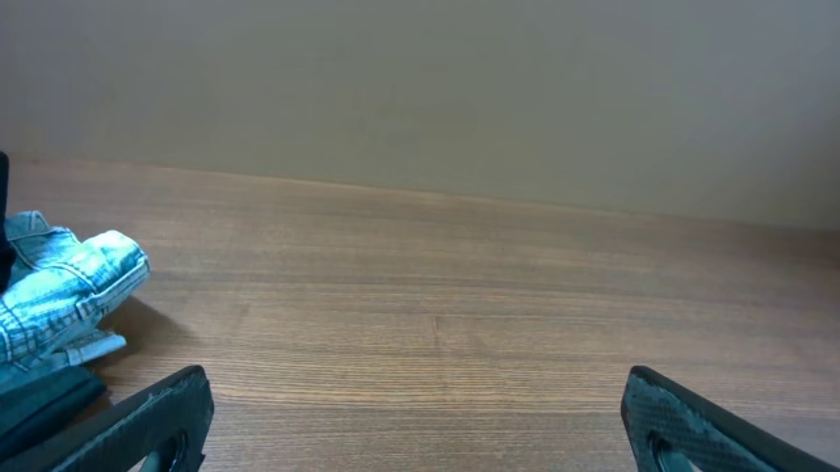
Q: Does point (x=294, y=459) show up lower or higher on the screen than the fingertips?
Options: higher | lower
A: lower
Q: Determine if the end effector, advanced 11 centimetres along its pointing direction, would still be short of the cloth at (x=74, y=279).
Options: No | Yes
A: Yes
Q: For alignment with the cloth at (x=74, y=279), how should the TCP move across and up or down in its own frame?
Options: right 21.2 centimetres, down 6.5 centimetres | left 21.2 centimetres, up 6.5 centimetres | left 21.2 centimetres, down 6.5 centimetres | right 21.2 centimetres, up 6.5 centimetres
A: left 21.2 centimetres, down 6.5 centimetres
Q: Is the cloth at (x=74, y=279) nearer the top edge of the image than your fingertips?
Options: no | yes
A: yes
